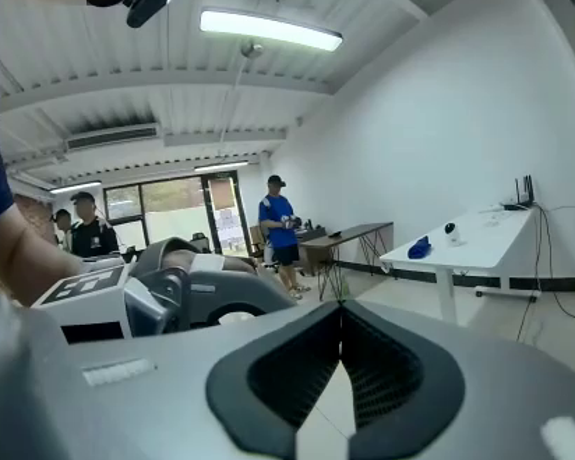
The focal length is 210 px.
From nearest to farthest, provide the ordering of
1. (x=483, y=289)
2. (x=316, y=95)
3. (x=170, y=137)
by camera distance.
1. (x=483, y=289)
2. (x=316, y=95)
3. (x=170, y=137)

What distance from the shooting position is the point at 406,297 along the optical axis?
176.4 centimetres

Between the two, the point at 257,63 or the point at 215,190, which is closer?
the point at 257,63

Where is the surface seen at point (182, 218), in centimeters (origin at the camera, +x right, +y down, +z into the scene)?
(-230.5, -20.9, 461.3)

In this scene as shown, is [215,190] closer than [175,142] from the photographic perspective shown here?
No

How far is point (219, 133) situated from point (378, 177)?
2.865 m

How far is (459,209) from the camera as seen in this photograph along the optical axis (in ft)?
4.603

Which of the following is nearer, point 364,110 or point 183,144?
point 364,110

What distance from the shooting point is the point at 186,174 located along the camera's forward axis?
456.2 centimetres

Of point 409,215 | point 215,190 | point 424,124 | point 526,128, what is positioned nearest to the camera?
point 526,128

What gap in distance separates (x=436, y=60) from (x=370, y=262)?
2412 mm

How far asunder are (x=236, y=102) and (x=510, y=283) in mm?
3714

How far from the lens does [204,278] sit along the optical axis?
0.449ft

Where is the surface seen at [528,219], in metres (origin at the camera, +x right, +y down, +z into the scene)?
(1.266, 0.002, 0.667)

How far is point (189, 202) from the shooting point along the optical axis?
15.215 feet

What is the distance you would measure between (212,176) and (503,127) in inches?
193.42

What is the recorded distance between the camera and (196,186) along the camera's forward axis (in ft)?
15.297

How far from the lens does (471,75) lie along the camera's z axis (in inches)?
37.19

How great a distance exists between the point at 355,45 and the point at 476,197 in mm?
2058

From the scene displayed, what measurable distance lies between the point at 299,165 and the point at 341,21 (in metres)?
2.496

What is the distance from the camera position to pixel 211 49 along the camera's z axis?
1627mm

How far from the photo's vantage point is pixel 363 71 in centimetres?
191.0

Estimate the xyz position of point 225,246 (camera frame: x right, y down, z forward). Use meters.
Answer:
(-1.354, 0.359, 4.741)
